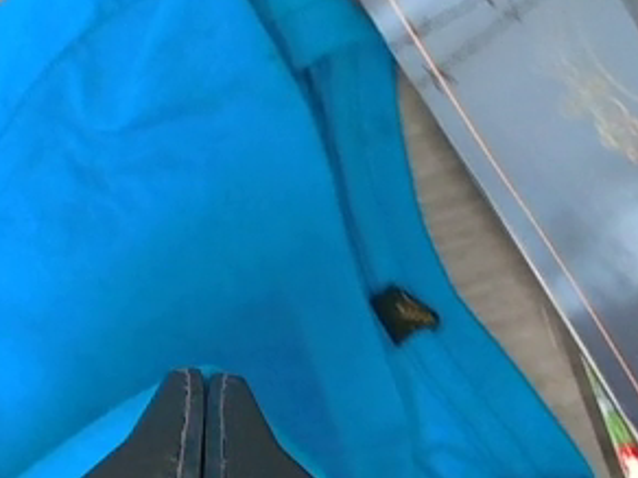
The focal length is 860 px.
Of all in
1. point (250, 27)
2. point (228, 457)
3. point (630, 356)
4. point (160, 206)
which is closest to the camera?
point (228, 457)

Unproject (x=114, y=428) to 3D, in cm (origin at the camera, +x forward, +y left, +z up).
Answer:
(27.2, 6.7, -6.2)

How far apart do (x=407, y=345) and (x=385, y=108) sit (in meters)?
0.071

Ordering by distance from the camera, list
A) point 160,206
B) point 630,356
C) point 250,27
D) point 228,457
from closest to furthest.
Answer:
point 228,457, point 630,356, point 250,27, point 160,206

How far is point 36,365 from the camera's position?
0.935ft

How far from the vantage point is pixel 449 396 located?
0.848 feet

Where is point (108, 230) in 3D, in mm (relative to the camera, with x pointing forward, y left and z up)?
(277, 70, 3)

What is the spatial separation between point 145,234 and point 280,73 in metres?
0.070

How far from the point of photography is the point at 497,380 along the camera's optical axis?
25.5 cm

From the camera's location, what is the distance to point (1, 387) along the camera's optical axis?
0.943 ft

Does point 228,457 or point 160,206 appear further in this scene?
point 160,206

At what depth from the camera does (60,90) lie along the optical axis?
0.268 meters

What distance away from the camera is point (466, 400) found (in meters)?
0.257

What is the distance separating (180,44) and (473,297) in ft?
0.374

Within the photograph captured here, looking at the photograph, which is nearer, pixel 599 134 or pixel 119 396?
pixel 599 134

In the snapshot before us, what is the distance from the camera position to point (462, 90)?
219mm

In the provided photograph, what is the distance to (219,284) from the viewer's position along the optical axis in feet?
0.883

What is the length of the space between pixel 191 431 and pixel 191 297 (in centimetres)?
16.8

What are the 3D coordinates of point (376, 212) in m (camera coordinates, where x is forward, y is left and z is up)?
(0.260, -0.017, 0.008)

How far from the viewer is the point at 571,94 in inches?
8.45

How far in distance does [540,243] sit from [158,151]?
121mm

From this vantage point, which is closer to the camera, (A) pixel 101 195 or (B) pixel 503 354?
(B) pixel 503 354

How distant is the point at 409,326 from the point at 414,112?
6.4 cm
